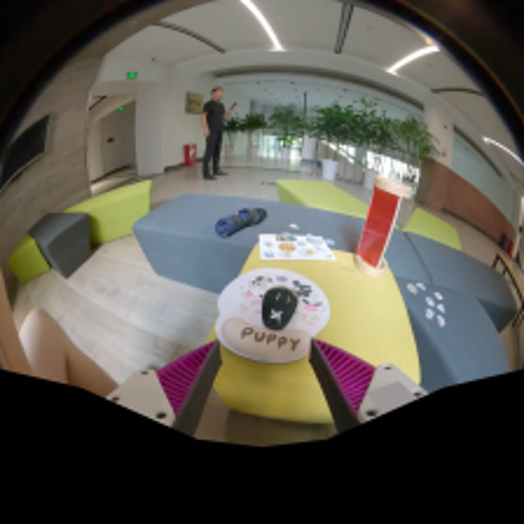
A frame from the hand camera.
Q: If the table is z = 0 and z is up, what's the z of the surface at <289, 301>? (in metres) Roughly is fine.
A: Approx. 0.05 meters.
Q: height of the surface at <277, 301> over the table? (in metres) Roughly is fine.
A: Approx. 0.05 meters.
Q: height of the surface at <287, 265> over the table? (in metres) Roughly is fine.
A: Approx. 0.00 meters.
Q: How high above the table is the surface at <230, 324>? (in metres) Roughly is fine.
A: Approx. 0.02 meters.
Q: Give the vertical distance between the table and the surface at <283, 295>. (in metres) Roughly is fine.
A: Approx. 0.05 meters.
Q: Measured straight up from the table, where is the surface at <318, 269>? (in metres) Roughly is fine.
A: Approx. 0.00 meters.
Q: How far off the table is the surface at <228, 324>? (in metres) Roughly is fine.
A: Approx. 0.02 meters.
